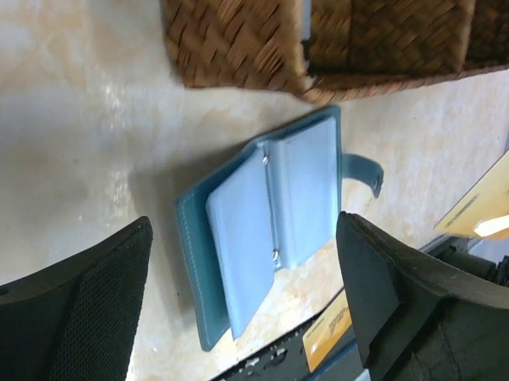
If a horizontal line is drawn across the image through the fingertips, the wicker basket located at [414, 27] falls above it.
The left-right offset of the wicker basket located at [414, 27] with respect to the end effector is 10.4 centimeters to the right.
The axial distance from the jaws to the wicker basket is 14.1 centimeters.
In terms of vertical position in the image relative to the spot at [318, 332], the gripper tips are further up.
